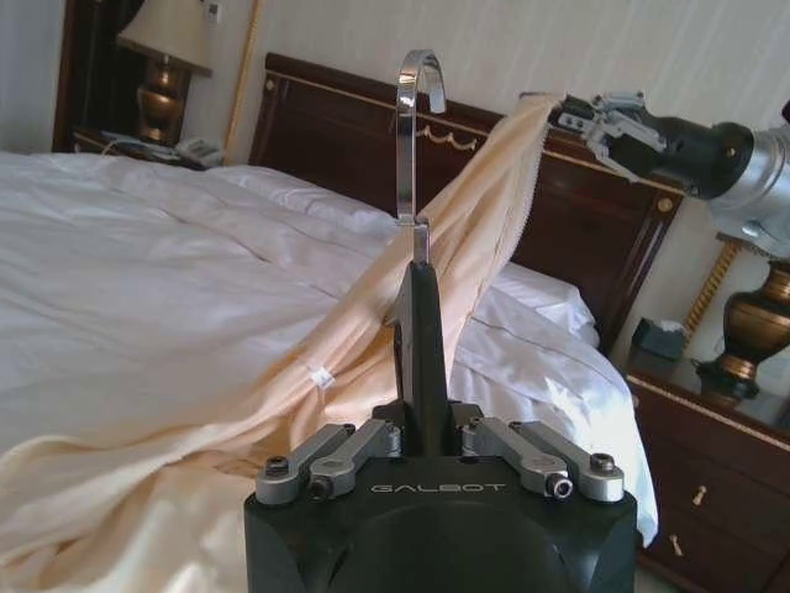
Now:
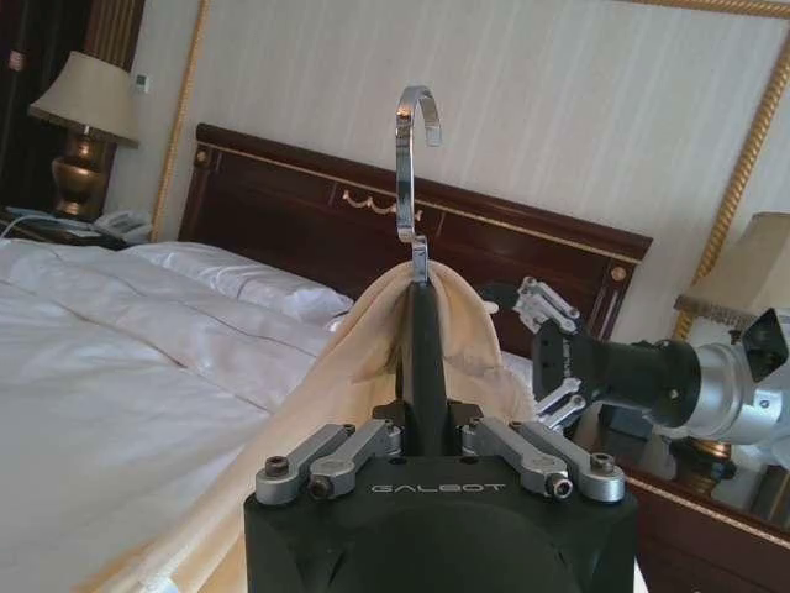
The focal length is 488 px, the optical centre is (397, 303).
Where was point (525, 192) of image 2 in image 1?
hidden
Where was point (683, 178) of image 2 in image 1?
[743, 109]
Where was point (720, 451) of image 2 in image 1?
[745, 373]
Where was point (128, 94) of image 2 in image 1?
[203, 23]
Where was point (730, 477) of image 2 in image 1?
[752, 397]
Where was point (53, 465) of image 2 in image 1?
[188, 311]
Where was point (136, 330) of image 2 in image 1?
[228, 231]
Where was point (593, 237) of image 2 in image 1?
hidden
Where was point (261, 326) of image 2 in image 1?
[329, 235]
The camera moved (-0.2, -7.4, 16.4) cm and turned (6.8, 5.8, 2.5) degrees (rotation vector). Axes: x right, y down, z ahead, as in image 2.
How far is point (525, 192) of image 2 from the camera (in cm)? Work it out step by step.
Same point in image 1: hidden, so can't triangulate
Depth by eye ≈ 180.4 cm
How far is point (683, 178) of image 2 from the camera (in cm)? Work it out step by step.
Same point in image 1: (743, 109)
Lens distortion: small
Without the rotation = (743, 109) rotated by (-6.8, -5.8, -2.5) degrees = (656, 171)
Shift in x = 656 − 683 = -27 px
Pixels from centre = 656 − 397 = 259 px
Depth = (focal length × move right − pixels from centre × move ahead) ÷ shift = (488 × (-0.2) − 259 × 16.4) ÷ (-27) = (-97.6 − 4247.6) ÷ (-27) = -4345.2 ÷ (-27) = 160.9 cm
